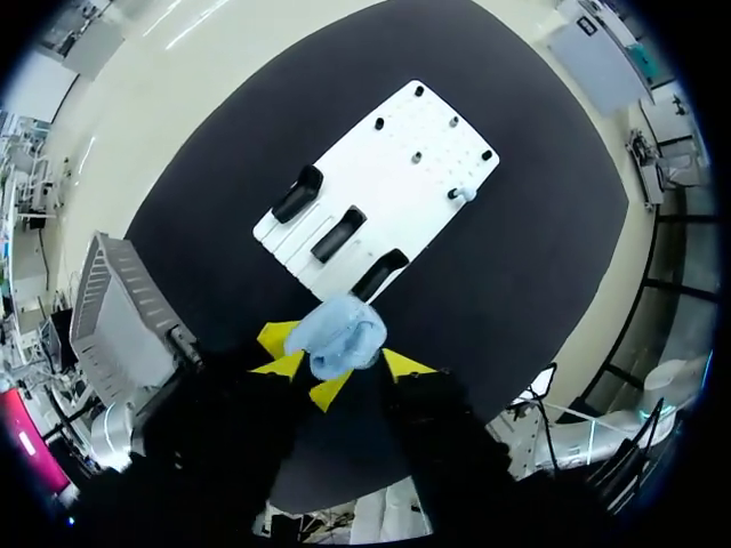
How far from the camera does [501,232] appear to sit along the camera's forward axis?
0.27 m

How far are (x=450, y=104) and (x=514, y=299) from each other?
0.924ft

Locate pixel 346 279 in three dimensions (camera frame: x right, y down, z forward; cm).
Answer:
(-0.6, 1.4, 27.1)

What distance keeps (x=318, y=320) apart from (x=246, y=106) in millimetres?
313

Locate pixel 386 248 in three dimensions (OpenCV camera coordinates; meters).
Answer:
(0.039, -0.020, 0.268)

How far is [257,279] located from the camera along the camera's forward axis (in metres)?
0.28

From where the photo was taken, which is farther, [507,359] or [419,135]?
[507,359]

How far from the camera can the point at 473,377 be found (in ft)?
0.94

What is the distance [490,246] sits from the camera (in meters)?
0.27

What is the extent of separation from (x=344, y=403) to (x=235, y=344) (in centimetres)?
16.5

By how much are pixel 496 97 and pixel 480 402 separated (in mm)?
469

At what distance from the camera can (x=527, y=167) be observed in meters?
0.26

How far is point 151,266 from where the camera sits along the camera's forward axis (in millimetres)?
276

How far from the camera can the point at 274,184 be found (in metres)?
0.27

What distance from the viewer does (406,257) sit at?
23.1 centimetres

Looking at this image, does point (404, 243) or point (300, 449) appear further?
point (300, 449)

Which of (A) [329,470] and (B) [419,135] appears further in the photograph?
(A) [329,470]

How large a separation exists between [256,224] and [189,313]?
0.541ft

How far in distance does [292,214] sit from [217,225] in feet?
0.37

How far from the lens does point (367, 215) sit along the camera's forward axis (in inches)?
10.42

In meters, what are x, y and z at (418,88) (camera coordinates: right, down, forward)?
(0.086, -0.229, 0.240)
